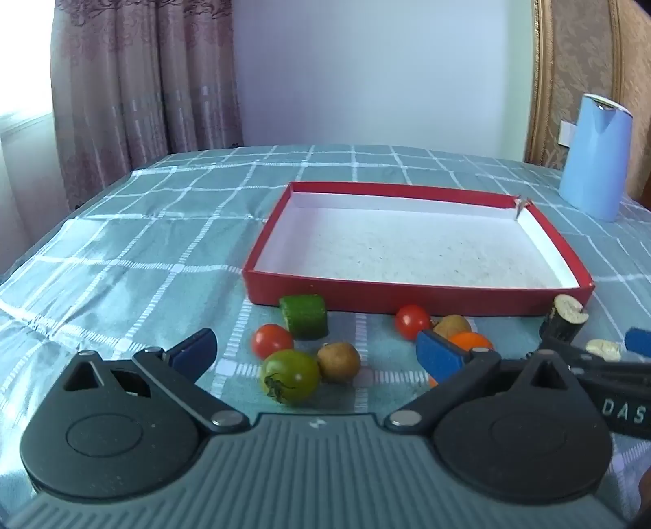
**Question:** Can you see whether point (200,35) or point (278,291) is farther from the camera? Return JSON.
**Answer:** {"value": "point (200,35)"}

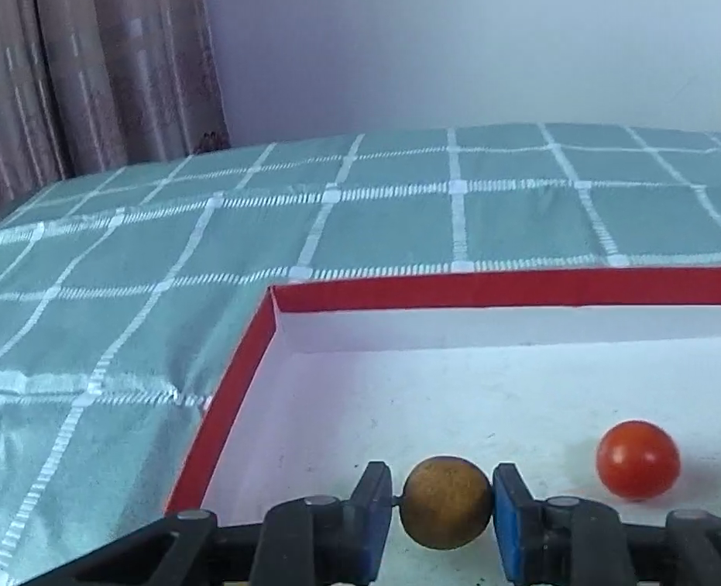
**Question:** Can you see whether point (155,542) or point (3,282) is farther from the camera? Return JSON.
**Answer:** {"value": "point (3,282)"}

